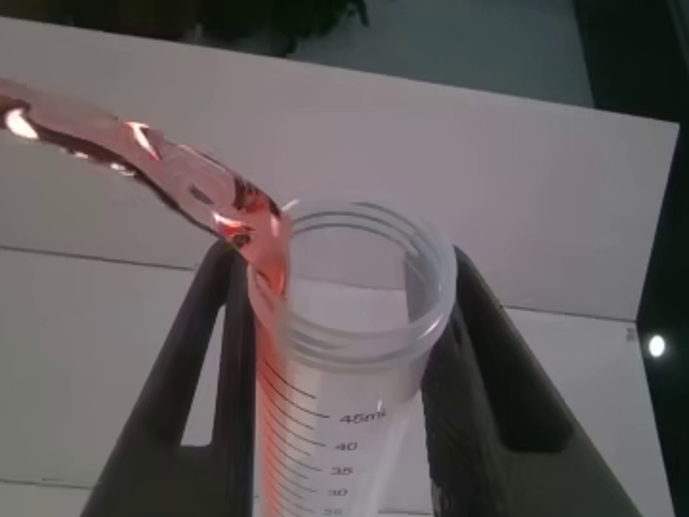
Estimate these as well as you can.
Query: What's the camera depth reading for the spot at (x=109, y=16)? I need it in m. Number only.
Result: 3.22
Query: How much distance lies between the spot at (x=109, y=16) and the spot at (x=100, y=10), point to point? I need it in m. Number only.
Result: 0.05
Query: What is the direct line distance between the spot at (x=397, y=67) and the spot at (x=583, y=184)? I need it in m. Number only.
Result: 2.65
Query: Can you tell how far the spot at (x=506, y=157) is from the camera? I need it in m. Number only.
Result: 1.25
